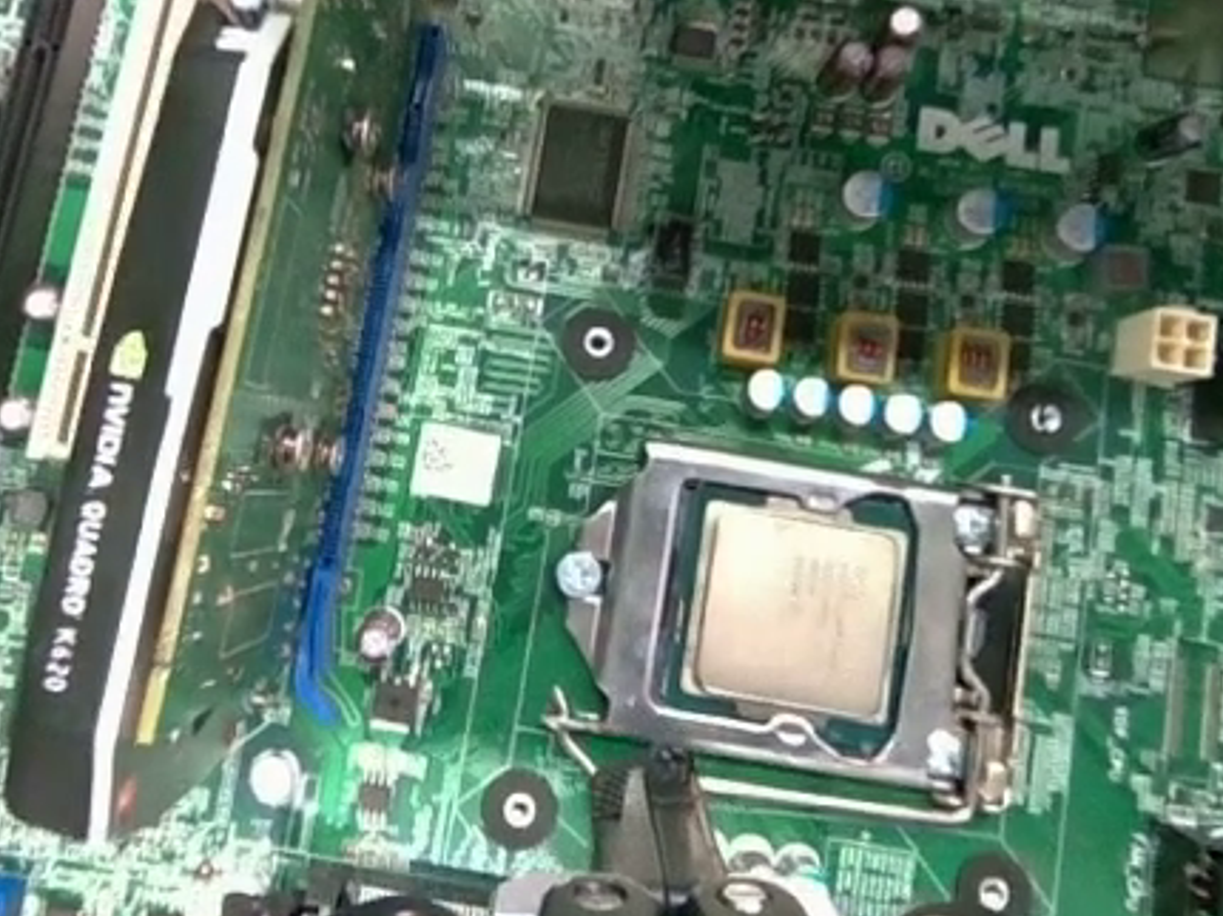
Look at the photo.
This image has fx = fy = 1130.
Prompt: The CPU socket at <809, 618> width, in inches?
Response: 1.8 in

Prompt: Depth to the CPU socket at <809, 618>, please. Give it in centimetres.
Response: 17.7 cm

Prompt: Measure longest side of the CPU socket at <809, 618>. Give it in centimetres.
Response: 7.0 cm

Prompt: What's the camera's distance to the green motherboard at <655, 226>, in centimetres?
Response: 18.9 cm

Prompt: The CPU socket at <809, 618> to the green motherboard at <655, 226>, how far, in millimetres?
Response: 68 mm

